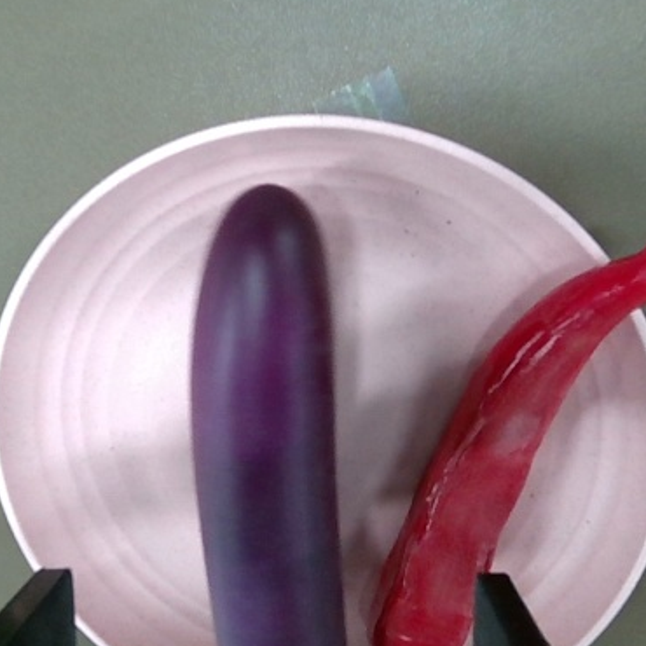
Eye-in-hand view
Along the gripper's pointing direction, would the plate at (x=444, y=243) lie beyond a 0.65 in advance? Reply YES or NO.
YES

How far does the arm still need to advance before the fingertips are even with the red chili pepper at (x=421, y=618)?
The red chili pepper at (x=421, y=618) lies ahead of the gripper tips, along the gripper axis, by 3.6 cm.

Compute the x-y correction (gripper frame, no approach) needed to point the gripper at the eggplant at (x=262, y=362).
Aligning the claw with the eggplant at (x=262, y=362) in the gripper's own frame takes 0.4 cm to the left and 5.4 cm up.

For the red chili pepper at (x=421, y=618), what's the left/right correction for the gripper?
Compared with the fingertips, the red chili pepper at (x=421, y=618) sits off to the side by 4.1 cm to the right.

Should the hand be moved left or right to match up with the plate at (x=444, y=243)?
Aligning the TCP with the plate at (x=444, y=243) requires a shift to the right.

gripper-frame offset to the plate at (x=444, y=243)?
The TCP reaches the plate at (x=444, y=243) after a tool-frame translation of 4.5 cm to the right, 8.4 cm up and 3.4 cm forward.

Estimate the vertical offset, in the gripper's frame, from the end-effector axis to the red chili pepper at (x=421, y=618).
The up/down offset of the red chili pepper at (x=421, y=618) from the tool axis, in the tool frame, is 2.8 cm down.

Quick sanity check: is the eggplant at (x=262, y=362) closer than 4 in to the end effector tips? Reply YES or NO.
YES

